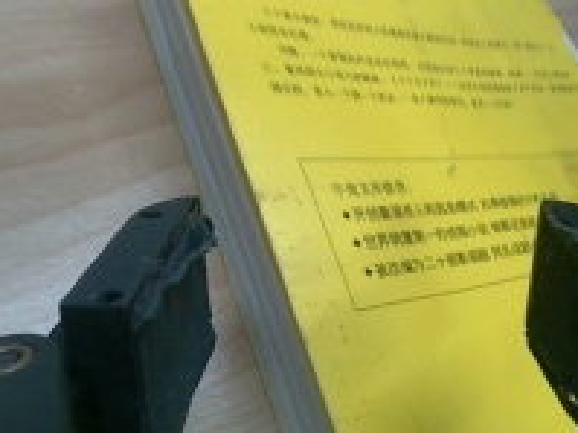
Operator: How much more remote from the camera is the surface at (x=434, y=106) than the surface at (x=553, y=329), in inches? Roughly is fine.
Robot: approximately 3 inches
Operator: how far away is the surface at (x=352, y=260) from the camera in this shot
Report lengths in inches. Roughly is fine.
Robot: approximately 5 inches
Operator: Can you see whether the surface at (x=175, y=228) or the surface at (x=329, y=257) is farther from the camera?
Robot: the surface at (x=329, y=257)
